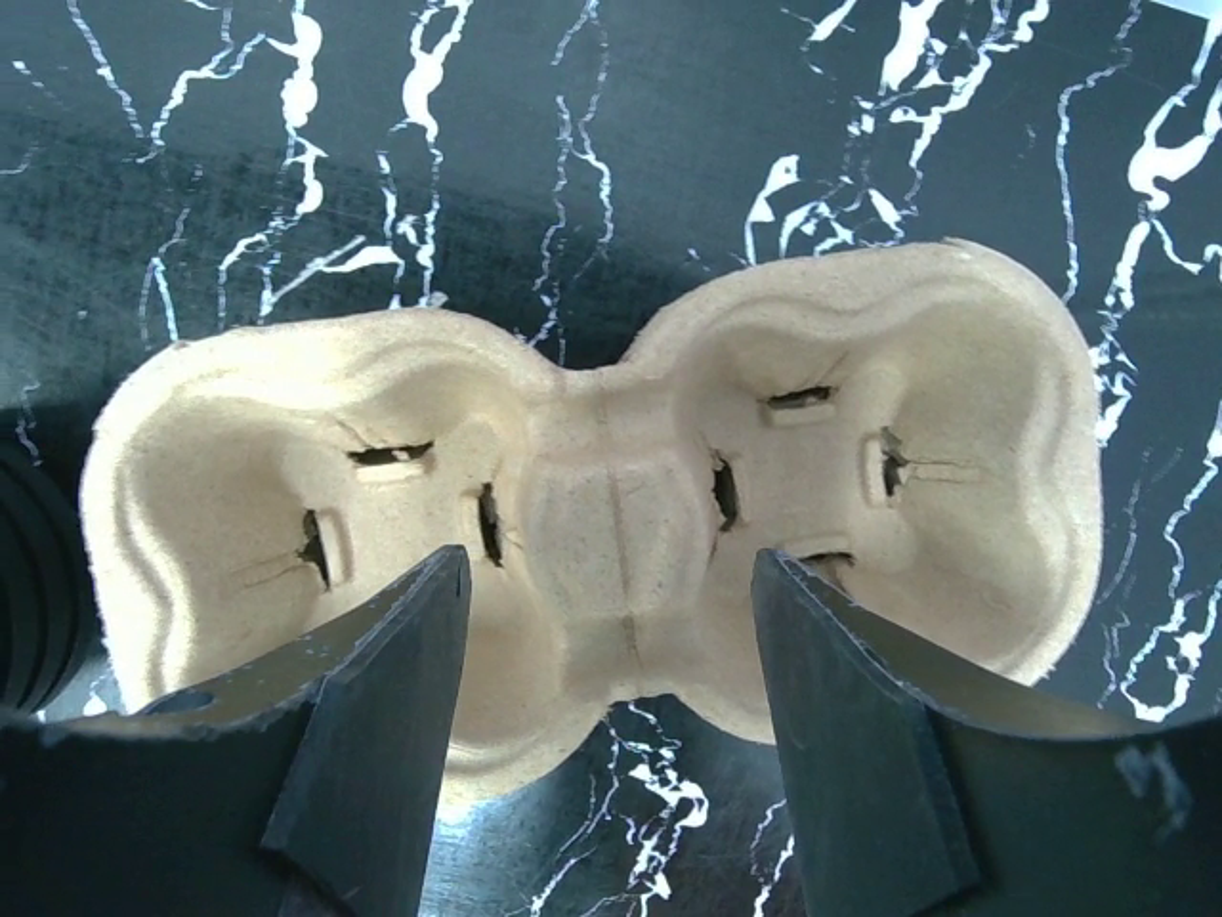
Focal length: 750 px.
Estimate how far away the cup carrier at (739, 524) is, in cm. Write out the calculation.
True size ≈ 19.6 cm
Endpoints: (99, 605), (1099, 479)
Size in pixels = √((1099 − 99)² + (605 − 479)²) = 1008 px
Distance = focal length × true size / size in pixels = 750 × 19.6 / 1008 = 14.6 cm
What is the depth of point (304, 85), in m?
0.207
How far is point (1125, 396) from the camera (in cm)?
23.9
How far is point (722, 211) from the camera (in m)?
0.221
